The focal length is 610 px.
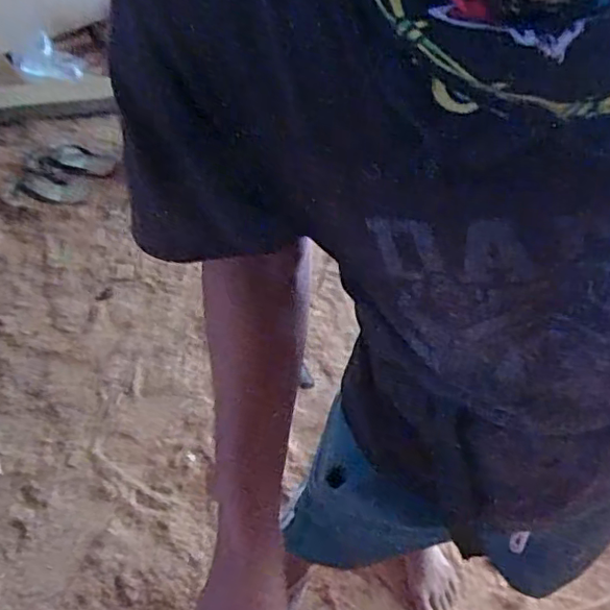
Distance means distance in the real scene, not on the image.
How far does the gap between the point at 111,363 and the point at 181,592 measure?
0.52 m

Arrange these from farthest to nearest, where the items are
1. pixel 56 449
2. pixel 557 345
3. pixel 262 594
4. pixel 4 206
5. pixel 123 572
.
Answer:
1. pixel 4 206
2. pixel 56 449
3. pixel 123 572
4. pixel 262 594
5. pixel 557 345

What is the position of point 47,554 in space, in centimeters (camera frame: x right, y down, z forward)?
(-50.2, 48.6, 119.9)

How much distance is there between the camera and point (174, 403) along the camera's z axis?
1372 mm

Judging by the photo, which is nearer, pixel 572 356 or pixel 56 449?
pixel 572 356

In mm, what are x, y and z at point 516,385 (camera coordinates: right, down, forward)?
(132, 50, 381)

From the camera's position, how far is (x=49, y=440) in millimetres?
1332

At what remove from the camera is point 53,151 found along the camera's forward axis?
1.59 metres

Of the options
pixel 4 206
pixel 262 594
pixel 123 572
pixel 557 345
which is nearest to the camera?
pixel 557 345

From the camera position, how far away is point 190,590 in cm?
117.4

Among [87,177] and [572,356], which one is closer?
[572,356]

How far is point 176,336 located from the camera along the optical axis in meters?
1.43

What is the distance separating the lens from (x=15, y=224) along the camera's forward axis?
1530 mm

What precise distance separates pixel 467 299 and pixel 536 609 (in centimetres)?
113.5

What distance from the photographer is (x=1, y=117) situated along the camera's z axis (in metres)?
1.56

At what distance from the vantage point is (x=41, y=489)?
126.6 cm

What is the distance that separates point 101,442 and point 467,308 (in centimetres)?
118.1

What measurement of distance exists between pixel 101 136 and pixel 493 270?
5.122 ft

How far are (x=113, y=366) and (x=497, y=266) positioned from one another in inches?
49.50

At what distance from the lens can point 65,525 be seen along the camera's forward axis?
4.027 feet

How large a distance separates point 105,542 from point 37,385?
1.309ft

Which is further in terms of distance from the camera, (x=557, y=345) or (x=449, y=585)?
(x=449, y=585)

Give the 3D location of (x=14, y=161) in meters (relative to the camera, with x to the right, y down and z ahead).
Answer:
(-0.742, -0.367, 1.559)
